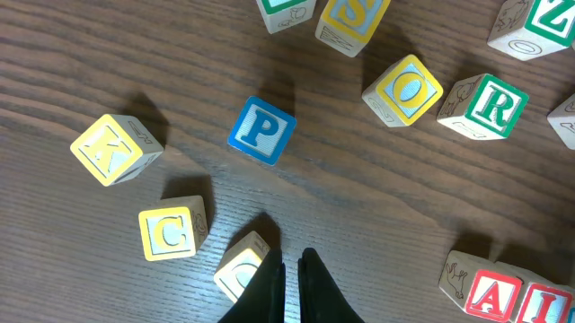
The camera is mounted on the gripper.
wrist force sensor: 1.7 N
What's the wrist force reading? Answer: 1.7 N
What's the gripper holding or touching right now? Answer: Nothing
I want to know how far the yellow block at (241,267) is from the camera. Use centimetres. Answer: 17.0
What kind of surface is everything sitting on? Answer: A dark wood-grain surface
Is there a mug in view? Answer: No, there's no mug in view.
